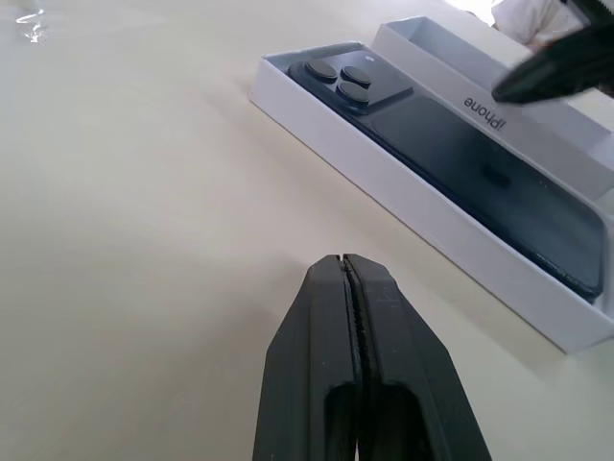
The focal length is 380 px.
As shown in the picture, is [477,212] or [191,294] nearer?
[191,294]

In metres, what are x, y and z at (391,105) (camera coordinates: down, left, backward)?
(-0.057, -0.039, -0.166)

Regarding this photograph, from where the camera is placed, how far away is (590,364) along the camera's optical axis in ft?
0.444

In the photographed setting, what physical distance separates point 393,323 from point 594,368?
0.386ft

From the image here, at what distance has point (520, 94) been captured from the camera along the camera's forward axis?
206 millimetres

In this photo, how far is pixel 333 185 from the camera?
150 millimetres

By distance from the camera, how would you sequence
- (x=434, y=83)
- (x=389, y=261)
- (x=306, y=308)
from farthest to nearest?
(x=434, y=83)
(x=389, y=261)
(x=306, y=308)

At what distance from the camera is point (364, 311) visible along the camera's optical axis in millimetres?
69

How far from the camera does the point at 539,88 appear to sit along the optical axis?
0.665 feet

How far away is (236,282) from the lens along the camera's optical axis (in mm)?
104

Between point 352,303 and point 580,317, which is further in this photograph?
point 580,317

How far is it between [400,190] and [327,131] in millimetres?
37

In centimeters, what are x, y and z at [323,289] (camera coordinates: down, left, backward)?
(1.1, -0.4, -7.4)

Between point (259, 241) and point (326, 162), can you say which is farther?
point (326, 162)

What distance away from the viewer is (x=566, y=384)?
12.5 cm

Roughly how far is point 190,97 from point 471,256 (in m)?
0.128

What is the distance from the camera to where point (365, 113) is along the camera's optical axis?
0.151 metres

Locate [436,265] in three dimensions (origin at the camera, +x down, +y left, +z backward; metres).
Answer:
(0.012, -0.049, -0.139)

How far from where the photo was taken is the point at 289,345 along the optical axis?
65 mm

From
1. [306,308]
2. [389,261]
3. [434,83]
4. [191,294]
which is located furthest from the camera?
[434,83]

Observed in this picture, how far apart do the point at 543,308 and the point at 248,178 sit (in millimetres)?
113

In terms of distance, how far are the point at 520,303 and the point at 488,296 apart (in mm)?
10

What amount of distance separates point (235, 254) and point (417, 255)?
6.8 centimetres
